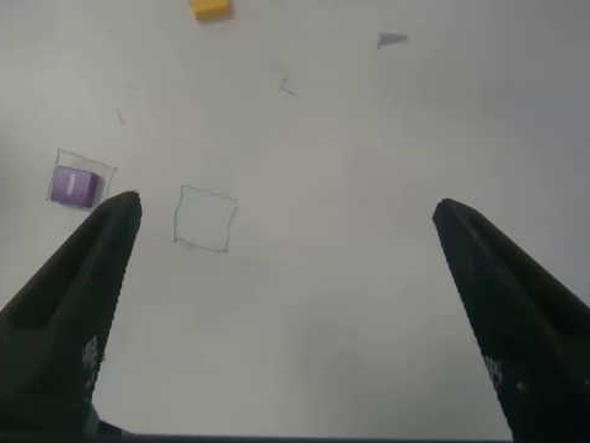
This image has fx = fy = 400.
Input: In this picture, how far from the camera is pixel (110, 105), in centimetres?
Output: 33.2 centimetres.
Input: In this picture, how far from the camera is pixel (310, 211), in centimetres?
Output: 35.4 centimetres.
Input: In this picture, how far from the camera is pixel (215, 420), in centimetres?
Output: 33.3 centimetres.
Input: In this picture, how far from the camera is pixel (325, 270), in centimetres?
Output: 35.3 centimetres.
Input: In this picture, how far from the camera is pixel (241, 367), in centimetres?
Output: 33.9 centimetres.
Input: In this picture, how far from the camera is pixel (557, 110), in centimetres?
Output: 39.1 centimetres.
